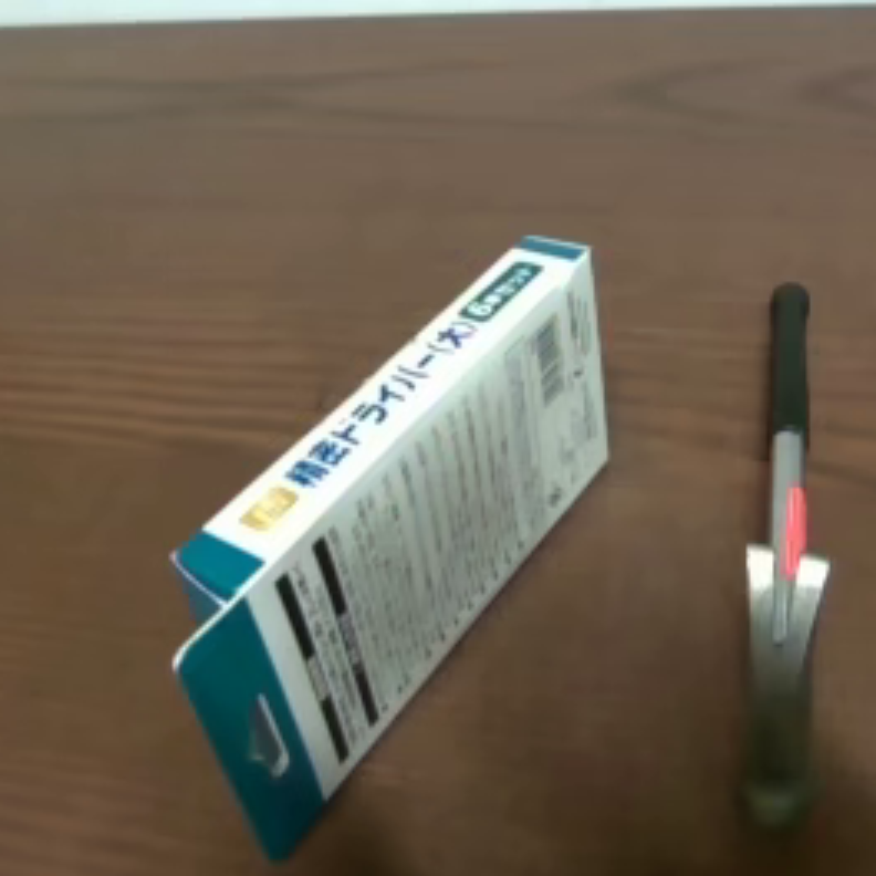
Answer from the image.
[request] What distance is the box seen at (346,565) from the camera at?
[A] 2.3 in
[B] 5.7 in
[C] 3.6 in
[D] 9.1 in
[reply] D
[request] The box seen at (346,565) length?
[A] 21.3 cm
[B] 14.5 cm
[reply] B
